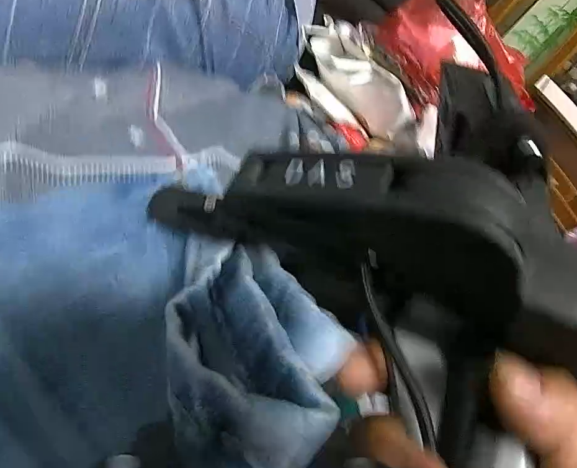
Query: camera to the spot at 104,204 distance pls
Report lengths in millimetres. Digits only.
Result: 205
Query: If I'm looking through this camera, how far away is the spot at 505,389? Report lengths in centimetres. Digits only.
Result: 7.8
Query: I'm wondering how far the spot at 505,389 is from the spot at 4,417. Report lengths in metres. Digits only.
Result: 0.171
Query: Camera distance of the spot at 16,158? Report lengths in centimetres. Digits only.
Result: 18.4
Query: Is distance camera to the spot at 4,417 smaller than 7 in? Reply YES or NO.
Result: YES
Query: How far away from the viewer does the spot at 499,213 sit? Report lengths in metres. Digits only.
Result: 0.073
